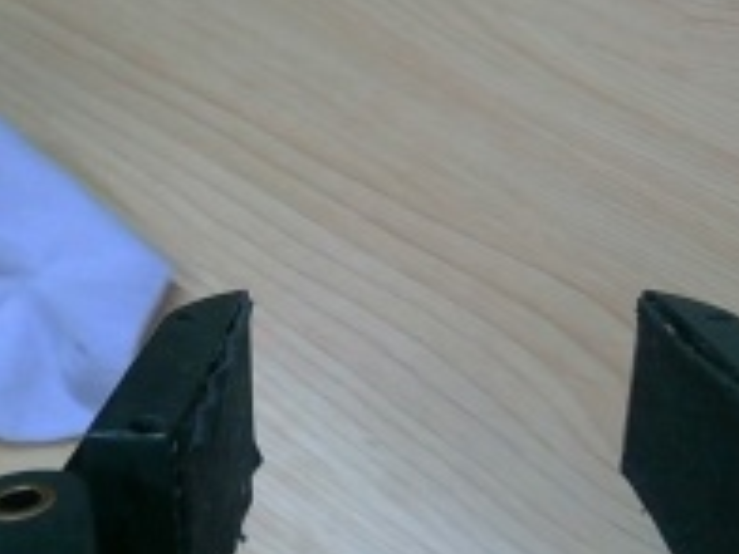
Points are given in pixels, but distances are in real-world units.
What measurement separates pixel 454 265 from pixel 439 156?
4.7 cm

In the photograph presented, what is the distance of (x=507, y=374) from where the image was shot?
0.216 m

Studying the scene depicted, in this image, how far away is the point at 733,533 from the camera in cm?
7.7

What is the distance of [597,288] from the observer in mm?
231

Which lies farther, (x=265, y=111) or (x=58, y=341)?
(x=265, y=111)

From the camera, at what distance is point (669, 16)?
305 millimetres

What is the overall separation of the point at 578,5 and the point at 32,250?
0.216 m

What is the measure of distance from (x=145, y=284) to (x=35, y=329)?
3.3cm

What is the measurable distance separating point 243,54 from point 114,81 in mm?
50

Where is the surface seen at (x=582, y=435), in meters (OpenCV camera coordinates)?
(0.053, 0.040, 0.203)

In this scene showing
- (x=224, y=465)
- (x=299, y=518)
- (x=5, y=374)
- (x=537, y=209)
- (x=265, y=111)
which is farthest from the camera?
(x=265, y=111)

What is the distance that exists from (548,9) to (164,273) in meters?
0.180

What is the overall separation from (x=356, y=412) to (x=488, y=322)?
4.5cm

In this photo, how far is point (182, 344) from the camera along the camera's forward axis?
0.289 ft

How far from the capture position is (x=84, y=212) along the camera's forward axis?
0.251 m

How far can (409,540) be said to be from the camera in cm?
19.1

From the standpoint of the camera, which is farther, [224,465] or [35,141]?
[35,141]

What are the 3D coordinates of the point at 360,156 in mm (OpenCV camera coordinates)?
(-3, -40, 275)

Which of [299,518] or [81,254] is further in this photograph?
[81,254]

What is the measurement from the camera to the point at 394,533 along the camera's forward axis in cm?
19.2

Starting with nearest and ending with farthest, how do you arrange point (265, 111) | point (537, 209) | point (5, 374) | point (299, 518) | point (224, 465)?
1. point (224, 465)
2. point (299, 518)
3. point (5, 374)
4. point (537, 209)
5. point (265, 111)

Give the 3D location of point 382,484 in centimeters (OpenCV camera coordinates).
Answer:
(0.3, 5.1, 20.0)

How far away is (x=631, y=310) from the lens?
8.86 inches
